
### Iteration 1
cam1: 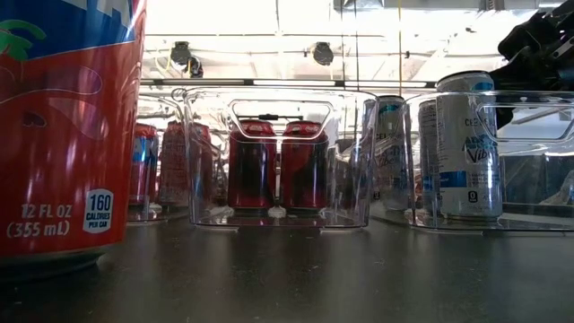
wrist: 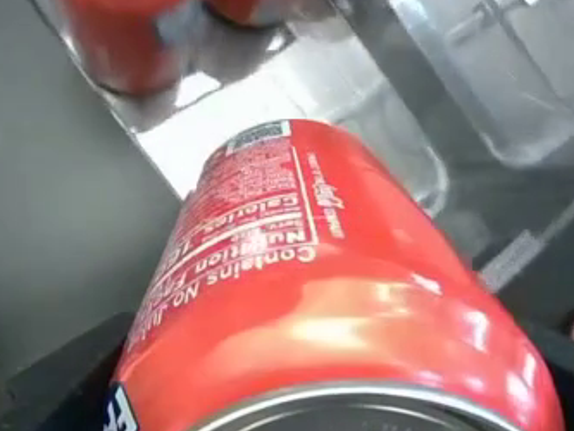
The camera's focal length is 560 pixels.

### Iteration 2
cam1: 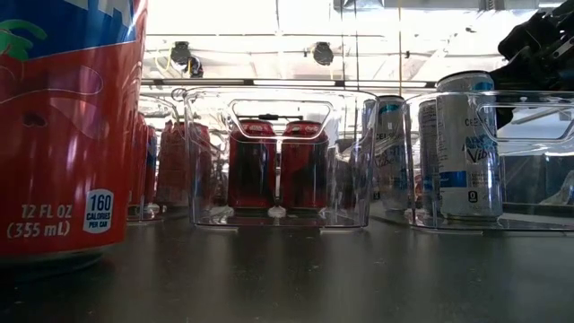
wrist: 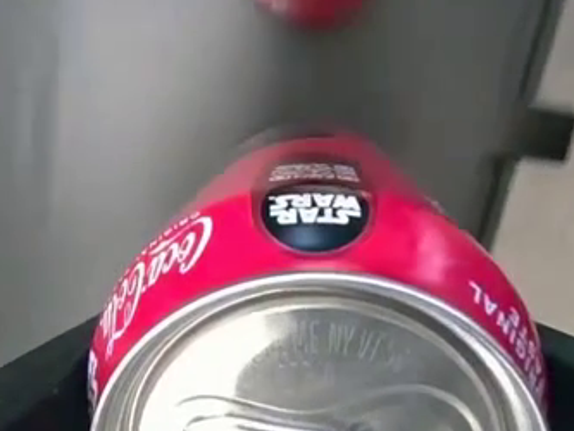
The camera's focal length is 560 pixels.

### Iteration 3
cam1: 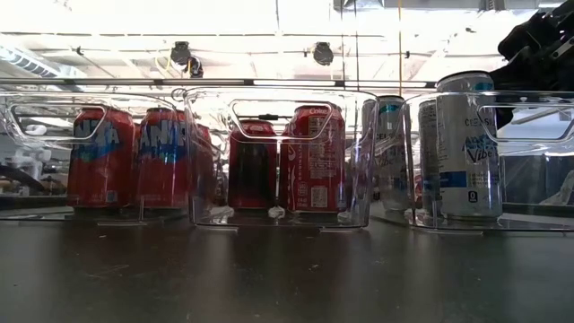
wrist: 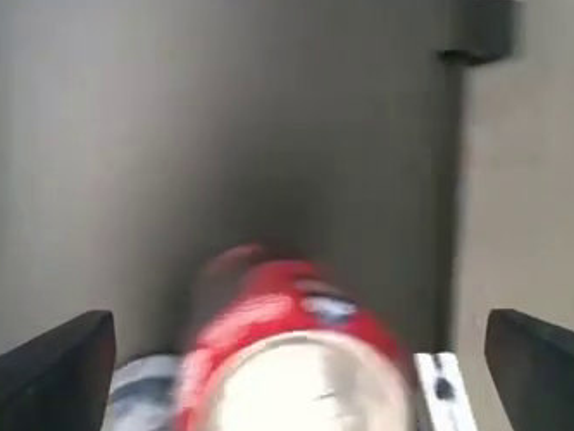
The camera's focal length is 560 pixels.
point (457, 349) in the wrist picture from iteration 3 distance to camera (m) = 0.281
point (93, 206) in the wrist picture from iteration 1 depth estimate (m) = 0.311
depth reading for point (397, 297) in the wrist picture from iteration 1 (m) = 0.065
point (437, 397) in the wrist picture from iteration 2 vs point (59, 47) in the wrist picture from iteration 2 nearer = point (437, 397) in the wrist picture from iteration 2
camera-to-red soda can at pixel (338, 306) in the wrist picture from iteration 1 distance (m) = 0.062
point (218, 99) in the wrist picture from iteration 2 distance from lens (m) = 0.244
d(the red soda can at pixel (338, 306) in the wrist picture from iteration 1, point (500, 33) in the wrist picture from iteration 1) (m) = 0.366
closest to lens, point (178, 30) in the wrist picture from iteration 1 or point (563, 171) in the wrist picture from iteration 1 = point (178, 30) in the wrist picture from iteration 1
